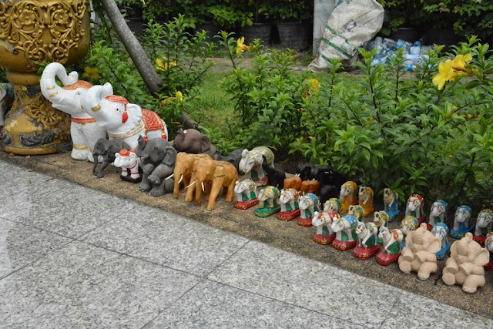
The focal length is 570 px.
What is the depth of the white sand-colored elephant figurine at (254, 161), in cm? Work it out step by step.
Edge pixels: (238, 165), (274, 165)
Actual size: about 27.7 cm
Apparent size = 274 - 238 = 36 px
Distance = focal length * actual size / apparent size = 570 * 27.7 / 36 = 438.6 cm
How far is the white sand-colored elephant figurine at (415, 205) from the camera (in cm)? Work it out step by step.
Edge pixels: (416, 194), (416, 218)
Actual size: about 16.8 cm
Apparent size = 218 - 194 = 24 px
Distance = focal length * actual size / apparent size = 570 * 16.8 / 24 = 399.0 cm
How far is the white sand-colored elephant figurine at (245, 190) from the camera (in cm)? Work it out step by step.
Edge pixels: (234, 190), (256, 190)
Actual size: about 16.8 cm
Apparent size = 256 - 234 = 22 px
Distance = focal length * actual size / apparent size = 570 * 16.8 / 22 = 435.3 cm
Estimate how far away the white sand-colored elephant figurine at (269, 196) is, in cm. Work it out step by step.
Edge pixels: (268, 185), (268, 207)
Actual size: about 15.9 cm
Apparent size = 207 - 185 = 22 px
Distance = focal length * actual size / apparent size = 570 * 15.9 / 22 = 412.0 cm
